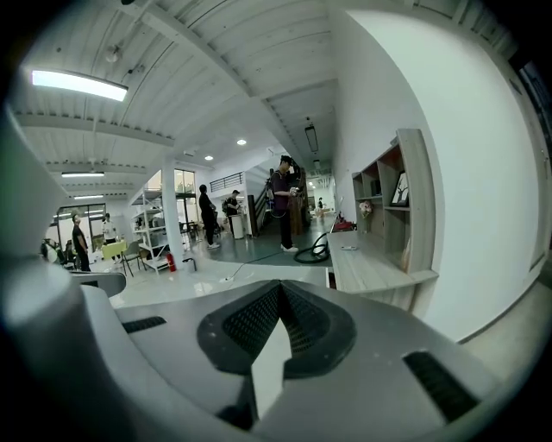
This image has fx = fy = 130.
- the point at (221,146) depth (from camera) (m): 3.42
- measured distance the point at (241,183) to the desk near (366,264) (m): 4.57
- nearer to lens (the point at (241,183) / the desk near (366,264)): desk near (366,264)
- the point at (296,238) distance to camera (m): 3.04
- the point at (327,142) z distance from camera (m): 3.29
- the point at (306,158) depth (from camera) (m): 4.39
